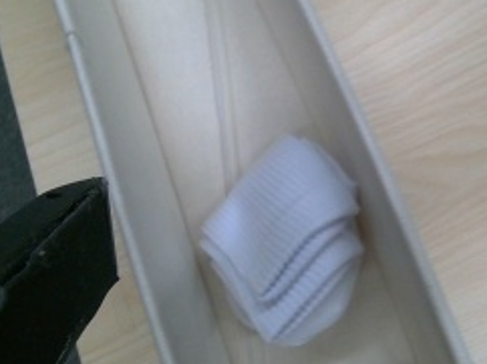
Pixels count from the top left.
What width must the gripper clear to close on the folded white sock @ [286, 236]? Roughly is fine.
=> 8 centimeters
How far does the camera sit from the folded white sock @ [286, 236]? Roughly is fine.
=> 21 centimeters
